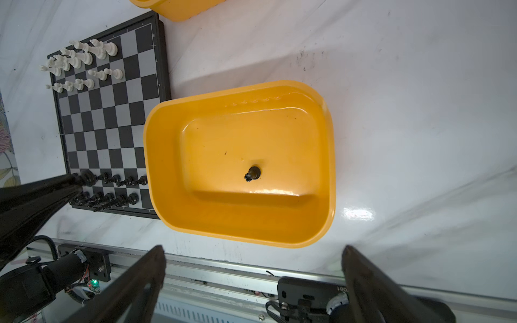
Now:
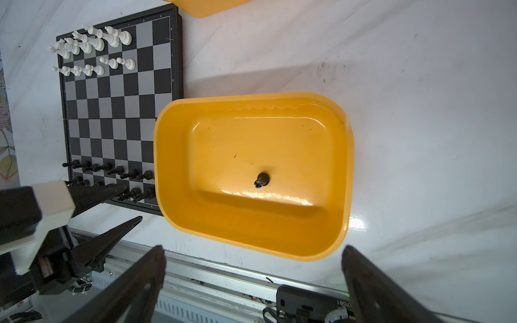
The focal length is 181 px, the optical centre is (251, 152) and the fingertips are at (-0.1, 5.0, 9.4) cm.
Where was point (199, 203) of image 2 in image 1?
[194, 203]
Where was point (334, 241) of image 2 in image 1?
[324, 223]
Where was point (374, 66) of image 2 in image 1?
[351, 49]
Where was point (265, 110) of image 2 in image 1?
[249, 104]
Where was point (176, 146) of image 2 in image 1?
[167, 148]
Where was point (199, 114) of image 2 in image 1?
[186, 114]
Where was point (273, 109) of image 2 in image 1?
[257, 102]
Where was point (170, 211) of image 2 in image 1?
[166, 213]
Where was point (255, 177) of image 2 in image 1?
[246, 171]
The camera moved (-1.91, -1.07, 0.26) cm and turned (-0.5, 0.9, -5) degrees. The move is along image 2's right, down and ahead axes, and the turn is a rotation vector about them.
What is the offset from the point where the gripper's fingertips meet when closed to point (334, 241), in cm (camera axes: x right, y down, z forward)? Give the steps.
Same point in image 1: (324, 223)
Lens distortion: small
With the camera's turn undone = (324, 223) rotated by (0.5, -0.9, 5) degrees = (314, 227)
Disparity in x = 314 - 334 = -20 px
Pixels from centre = 314 - 251 = 63 px
Depth = (focal length · move right - pixels from centre · move ahead) / disparity = (181 · (-1.91) - 63 · 0.26) / (-20) = (-345.71 - 16.38) / (-20) = -362.09 / (-20) = 18.1 cm
Right of the camera ≈ 8.3 cm
Down from the camera ≈ 8.3 cm
Offset = (right, down, depth) - fingertips = (8.3, 8.3, 18.1) - (-0.1, 5.0, 9.4) = (8.4, 3.3, 8.7) cm
Would the fingertips close on that exact spot? no
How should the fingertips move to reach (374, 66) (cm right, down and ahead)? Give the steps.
Same point in image 1: (351, 49)
Lens distortion: small
With the camera's turn undone = (351, 49) rotated by (0.5, -0.9, 5) degrees = (356, 57)
Disparity in x = 356 - 374 = -18 px
Pixels from centre = 356 - 251 = 105 px
Depth = (focal length · move right - pixels from centre · move ahead) / disparity = (181 · (-1.91) - 105 · 0.26) / (-18) = (-345.71 - 27.3) / (-18) = -373.01 / (-18) = 20.7 cm
Right of the camera ≈ 14.1 cm
Down from the camera ≈ -9.3 cm
Offset = (right, down, depth) - fingertips = (14.1, -9.3, 20.7) - (-0.1, 5.0, 9.4) = (14.2, -14.3, 11.3) cm
Would the fingertips close on that exact spot? no
